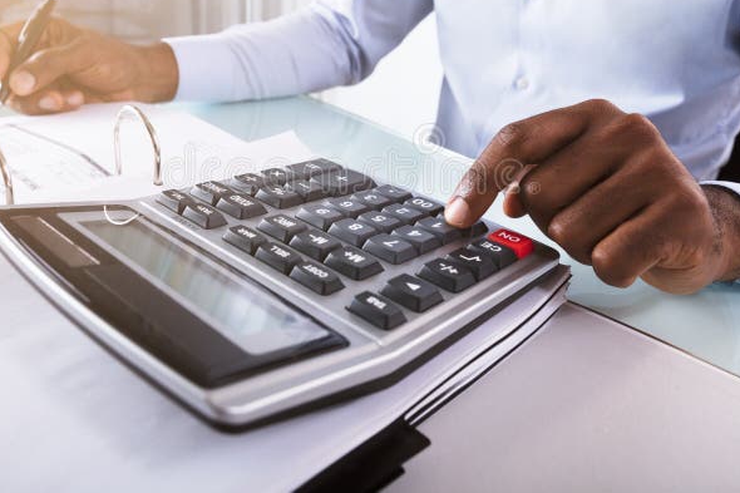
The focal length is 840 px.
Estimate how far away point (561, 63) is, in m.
0.680
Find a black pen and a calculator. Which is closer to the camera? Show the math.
Black pen: at (24, 48), depth ≈ 57.7 cm
Calculator: at (269, 284), depth ≈ 31.7 cm
Depths: 31.7 < 57.7
Closer: calculator
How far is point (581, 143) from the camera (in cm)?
38.4
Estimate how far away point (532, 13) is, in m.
0.691
